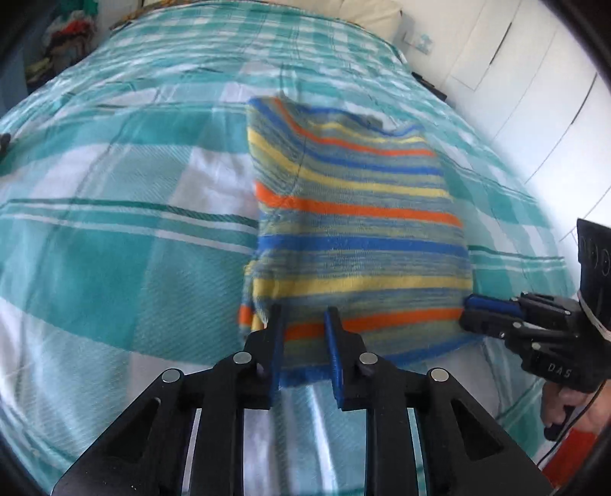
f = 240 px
[request] Please tell me the depth of point (x=136, y=328) as seen from the camera.
A) 1.0cm
B) 9.6cm
C) 2.2cm
D) 4.6cm
[reply] B
[request] If you stretched a string from point (x=498, y=193) straight to point (x=132, y=317), how long would it be?
A) 27.3cm
B) 53.5cm
C) 7.1cm
D) 13.9cm
[reply] B
[request] Let me know the depth of point (x=498, y=193).
A) 66.6cm
B) 31.9cm
[reply] B
[request] Can you estimate how far point (x=329, y=103) is from point (x=488, y=139)?
A) 147.9cm
B) 88.2cm
[reply] A
[request] Along the viewing direction, how far away is point (x=488, y=139)?
A) 102.4cm
B) 50.2cm
[reply] A
[request] Order point (x=132, y=317) and point (x=329, y=103) by distance to the camera: which is closest?
A) point (x=329, y=103)
B) point (x=132, y=317)
[reply] B
[request] what depth is point (x=259, y=158) at
A) 7.1cm
B) 15.7cm
C) 3.2cm
D) 1.5cm
[reply] B
